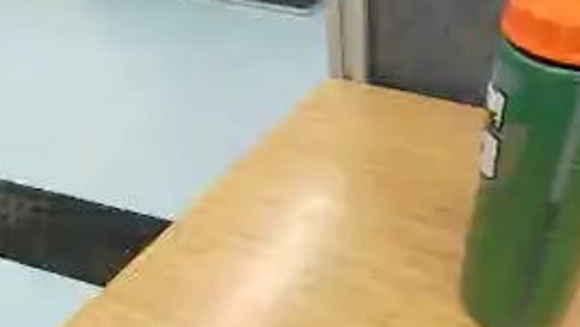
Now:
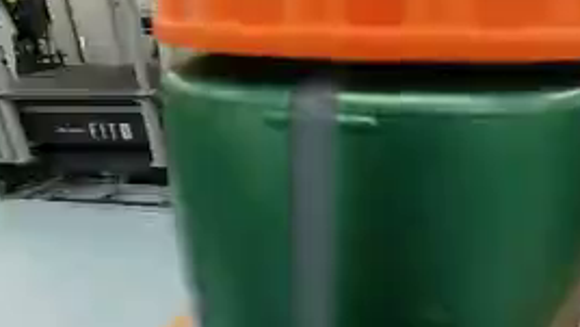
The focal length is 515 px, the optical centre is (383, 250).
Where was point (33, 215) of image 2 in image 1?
out of view
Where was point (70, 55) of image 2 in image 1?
out of view
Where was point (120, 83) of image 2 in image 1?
out of view
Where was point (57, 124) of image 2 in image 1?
out of view
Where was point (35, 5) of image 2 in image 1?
out of view
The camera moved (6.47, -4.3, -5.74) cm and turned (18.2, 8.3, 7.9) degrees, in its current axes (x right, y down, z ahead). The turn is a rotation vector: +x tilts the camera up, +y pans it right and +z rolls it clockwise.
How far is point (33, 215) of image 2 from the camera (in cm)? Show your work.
In image 1: out of view, so can't triangulate
Estimated depth: about 269.1 cm
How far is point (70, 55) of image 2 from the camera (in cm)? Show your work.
In image 1: out of view, so can't triangulate
Estimated depth: about 575.5 cm
